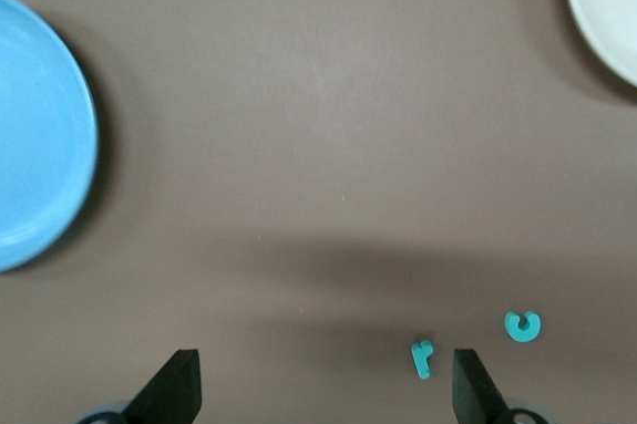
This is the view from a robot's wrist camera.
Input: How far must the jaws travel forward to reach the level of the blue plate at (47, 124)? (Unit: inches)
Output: 5.9 inches
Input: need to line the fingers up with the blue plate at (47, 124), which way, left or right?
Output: left
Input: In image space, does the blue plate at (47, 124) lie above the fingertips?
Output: yes
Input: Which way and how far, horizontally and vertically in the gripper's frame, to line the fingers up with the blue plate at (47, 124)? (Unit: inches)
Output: left by 8.3 inches; up by 4.0 inches
